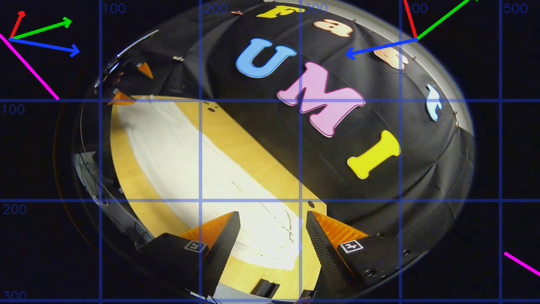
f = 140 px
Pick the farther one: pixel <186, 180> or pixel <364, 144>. pixel <364, 144>
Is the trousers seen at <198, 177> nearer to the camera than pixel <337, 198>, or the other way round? the trousers seen at <198, 177>
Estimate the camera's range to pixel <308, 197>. ~71.0 cm
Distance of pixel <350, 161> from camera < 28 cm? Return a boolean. false
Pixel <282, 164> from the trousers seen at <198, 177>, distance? ~54.2 cm
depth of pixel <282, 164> ~80.5 cm
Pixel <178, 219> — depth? ~21.4 cm
